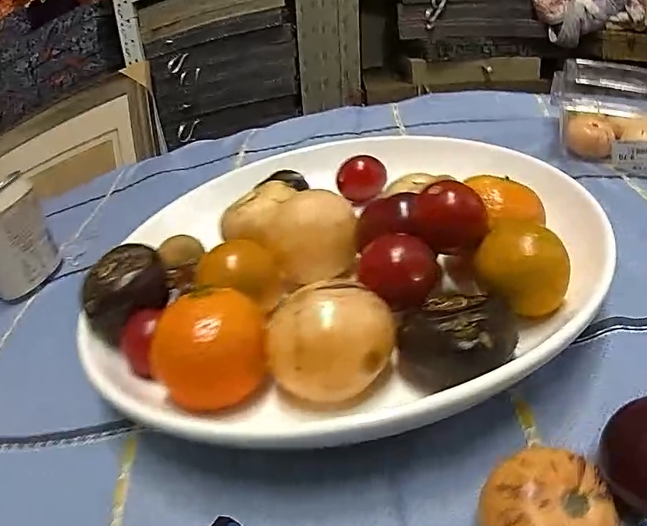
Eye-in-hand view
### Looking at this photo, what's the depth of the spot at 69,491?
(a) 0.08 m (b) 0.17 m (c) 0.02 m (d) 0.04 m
(b) 0.17 m

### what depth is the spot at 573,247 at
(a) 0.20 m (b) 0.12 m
(a) 0.20 m

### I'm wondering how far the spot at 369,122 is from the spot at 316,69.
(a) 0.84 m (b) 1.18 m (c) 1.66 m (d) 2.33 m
(a) 0.84 m

